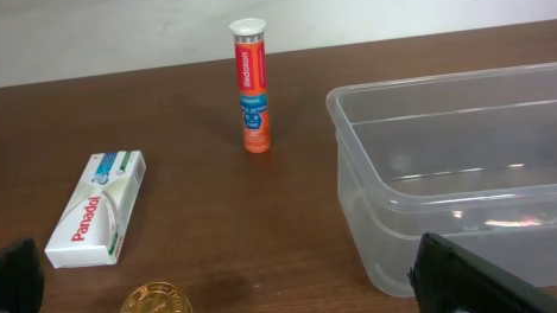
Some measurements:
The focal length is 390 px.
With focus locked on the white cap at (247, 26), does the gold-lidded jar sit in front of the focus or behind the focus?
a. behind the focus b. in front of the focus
b.
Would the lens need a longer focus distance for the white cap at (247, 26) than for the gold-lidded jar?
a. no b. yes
b.
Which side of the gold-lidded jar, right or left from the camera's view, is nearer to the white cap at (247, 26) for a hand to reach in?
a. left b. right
b.
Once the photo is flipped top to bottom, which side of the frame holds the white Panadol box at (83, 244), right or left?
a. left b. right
a.
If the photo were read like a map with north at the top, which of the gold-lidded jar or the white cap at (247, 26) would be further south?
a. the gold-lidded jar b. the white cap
a.
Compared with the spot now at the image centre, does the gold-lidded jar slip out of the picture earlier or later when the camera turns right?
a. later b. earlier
b.
